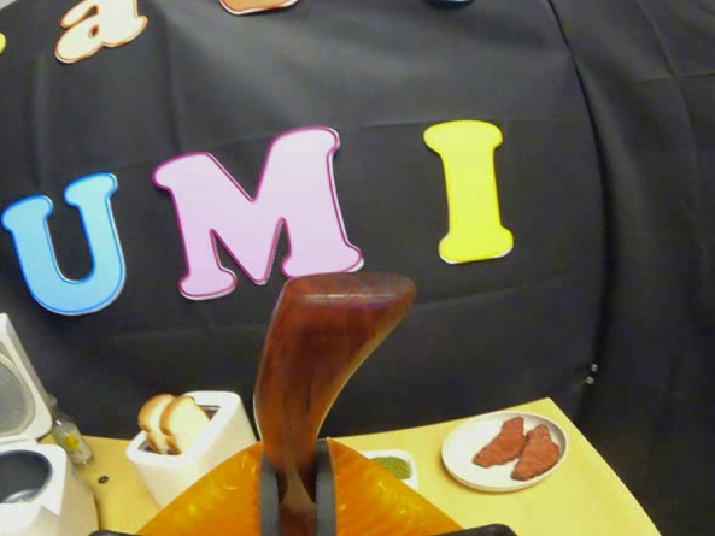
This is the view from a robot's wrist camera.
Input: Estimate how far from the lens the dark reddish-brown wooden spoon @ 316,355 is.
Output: 9.2cm
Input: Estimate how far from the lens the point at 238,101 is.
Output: 65.0cm
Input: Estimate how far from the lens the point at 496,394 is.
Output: 78.4cm
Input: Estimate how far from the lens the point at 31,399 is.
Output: 38.9cm
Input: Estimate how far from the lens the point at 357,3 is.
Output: 64.1cm
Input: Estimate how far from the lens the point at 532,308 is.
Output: 76.1cm
